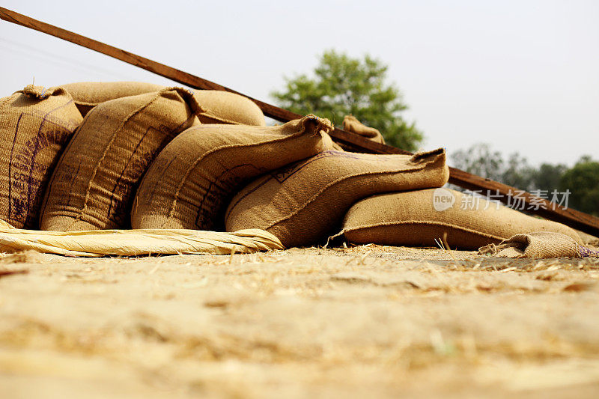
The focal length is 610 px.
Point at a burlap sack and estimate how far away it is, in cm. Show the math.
Location: (439, 220)
Edge pixels: (345, 218), (579, 236)
Apparent size = √((579 − 345)² + (236 − 218)²) = 235 px
Actual size ≈ 82.0 cm
Distance from the camera = focal length × actual size / apparent size = 610 × 82.0 / 235 = 212.9 cm
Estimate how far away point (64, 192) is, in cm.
224.1
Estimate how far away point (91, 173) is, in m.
2.231
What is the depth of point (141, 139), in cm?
227.9
